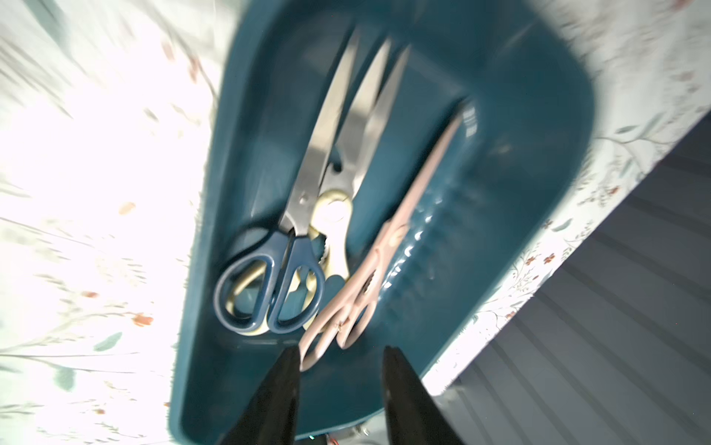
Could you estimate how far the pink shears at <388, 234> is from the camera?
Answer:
approx. 174 mm
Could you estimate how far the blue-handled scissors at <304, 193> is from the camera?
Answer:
approx. 141 mm
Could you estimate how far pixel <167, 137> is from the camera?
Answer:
approx. 122 mm
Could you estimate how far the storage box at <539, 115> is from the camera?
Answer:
approx. 125 mm
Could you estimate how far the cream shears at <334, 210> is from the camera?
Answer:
approx. 154 mm
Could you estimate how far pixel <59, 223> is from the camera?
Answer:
approx. 125 mm
